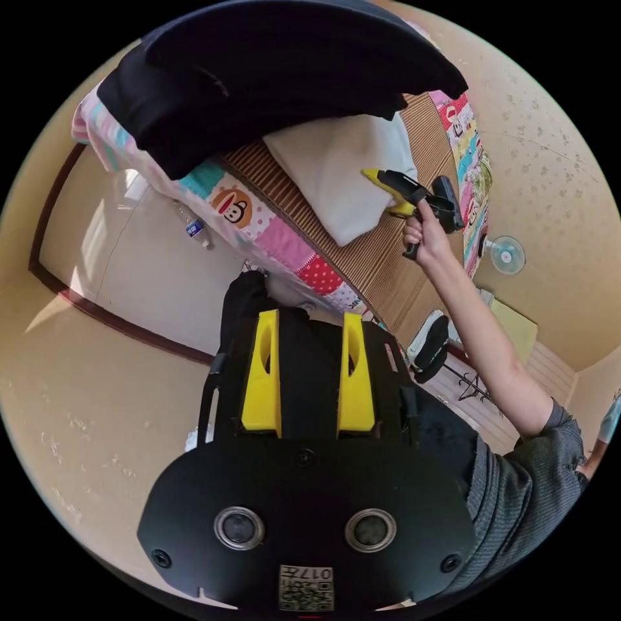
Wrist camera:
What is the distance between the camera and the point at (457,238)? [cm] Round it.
Its depth is about 89 cm.
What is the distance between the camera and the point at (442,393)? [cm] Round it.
Its depth is about 242 cm.
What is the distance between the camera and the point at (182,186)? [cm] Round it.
Its depth is about 25 cm.
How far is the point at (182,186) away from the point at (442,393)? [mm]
Best guess: 3598 mm.
